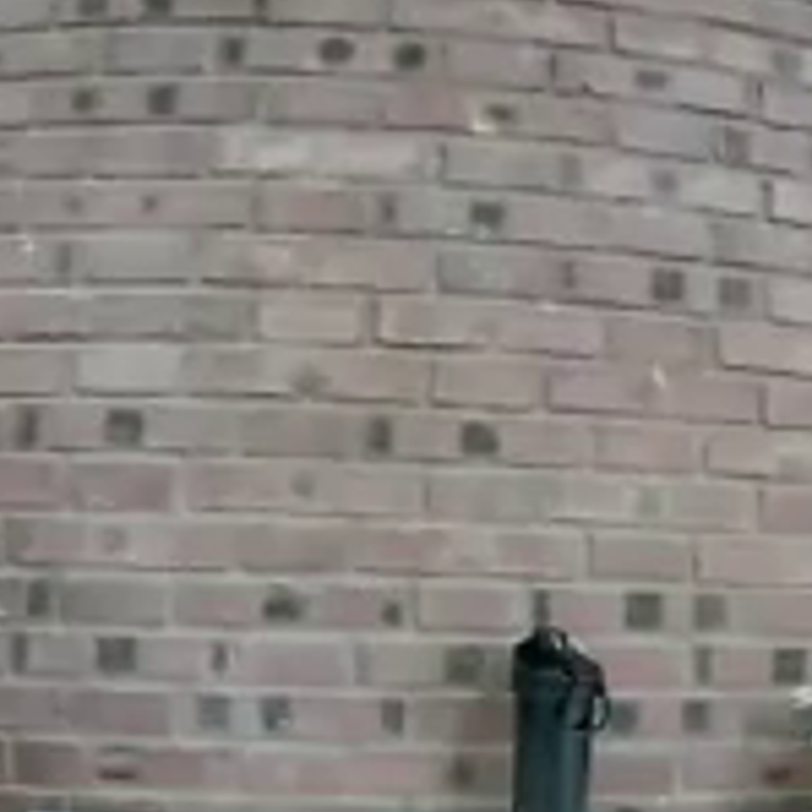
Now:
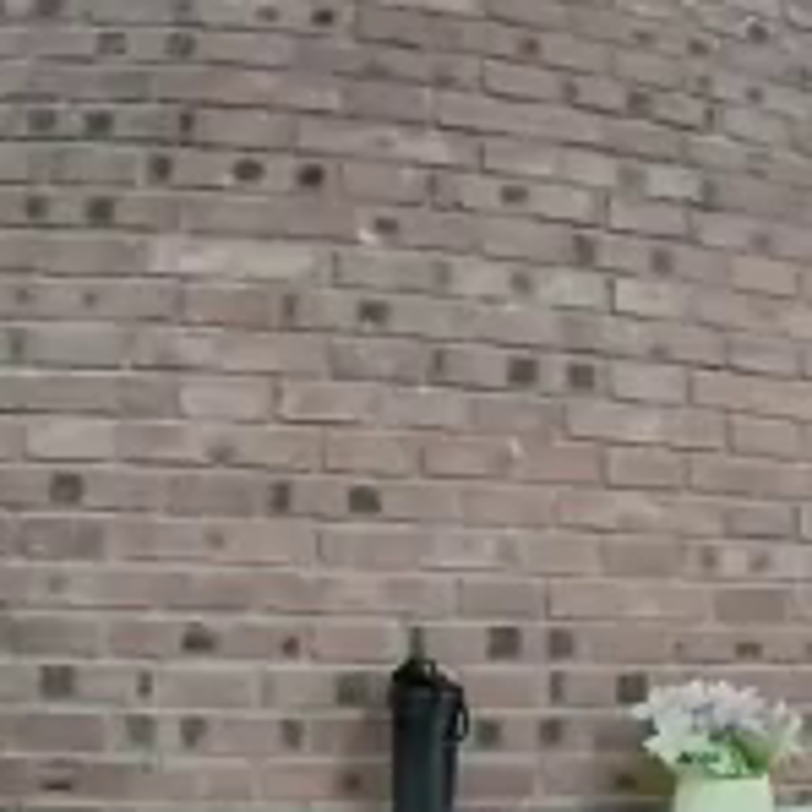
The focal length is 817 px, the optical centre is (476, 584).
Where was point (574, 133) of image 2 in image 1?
[718, 11]
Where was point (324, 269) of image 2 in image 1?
[429, 164]
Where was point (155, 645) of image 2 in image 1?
[231, 612]
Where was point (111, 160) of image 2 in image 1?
[174, 44]
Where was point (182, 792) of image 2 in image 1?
[263, 784]
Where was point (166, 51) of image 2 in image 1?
out of view
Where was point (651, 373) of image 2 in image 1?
out of view
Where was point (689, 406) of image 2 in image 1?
out of view
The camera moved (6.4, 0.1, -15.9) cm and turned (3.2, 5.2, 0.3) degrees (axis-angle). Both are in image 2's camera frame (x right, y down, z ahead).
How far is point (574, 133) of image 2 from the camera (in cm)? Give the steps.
Same point in image 1: (718, 11)
Lens distortion: too large to triangulate
Depth by eye ≈ 101.6 cm
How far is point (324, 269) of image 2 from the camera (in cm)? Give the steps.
Same point in image 1: (429, 164)
Lens distortion: too large to triangulate
Depth by eye ≈ 95.5 cm
